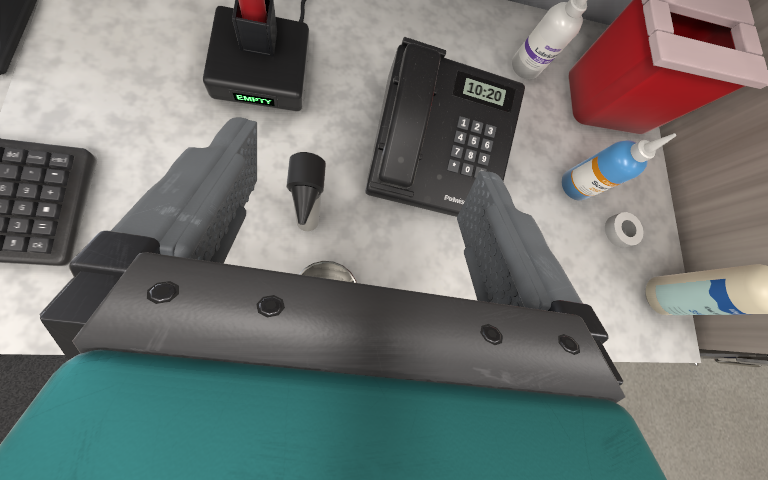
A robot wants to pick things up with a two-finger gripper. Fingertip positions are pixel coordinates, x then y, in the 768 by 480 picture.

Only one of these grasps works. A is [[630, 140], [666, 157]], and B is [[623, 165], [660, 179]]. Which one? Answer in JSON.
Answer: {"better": "A", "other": "misses"}

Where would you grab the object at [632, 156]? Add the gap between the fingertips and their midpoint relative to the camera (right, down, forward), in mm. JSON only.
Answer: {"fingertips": [[634, 130], [657, 168]], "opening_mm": 55, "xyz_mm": [328, -113, 422]}

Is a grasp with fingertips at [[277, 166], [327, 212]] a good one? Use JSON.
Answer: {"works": true}

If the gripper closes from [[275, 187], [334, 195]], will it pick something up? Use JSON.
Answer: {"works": true}

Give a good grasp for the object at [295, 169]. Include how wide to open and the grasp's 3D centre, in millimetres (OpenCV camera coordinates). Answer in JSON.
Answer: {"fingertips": [[274, 193], [333, 201]], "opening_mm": 53, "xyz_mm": [-73, -39, 308]}

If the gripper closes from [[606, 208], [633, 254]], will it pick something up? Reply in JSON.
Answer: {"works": true}

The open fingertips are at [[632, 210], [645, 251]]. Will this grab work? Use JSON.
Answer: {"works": false, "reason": "slips"}

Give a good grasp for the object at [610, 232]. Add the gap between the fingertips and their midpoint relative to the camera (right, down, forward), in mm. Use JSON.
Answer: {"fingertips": [[611, 209], [629, 252]], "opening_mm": 74, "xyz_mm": [379, -15, 540]}

